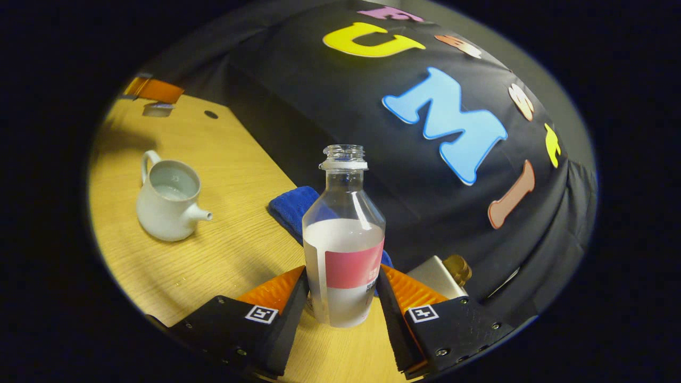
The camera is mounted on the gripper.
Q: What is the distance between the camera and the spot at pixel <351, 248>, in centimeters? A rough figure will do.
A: 9 cm
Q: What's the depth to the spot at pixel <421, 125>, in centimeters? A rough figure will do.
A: 38 cm
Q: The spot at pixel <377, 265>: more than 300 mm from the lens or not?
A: No
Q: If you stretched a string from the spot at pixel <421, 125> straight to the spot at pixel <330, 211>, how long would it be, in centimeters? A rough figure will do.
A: 42 cm
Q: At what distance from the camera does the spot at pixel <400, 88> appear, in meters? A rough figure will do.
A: 0.36 m
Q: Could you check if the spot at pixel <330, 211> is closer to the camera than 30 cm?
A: Yes
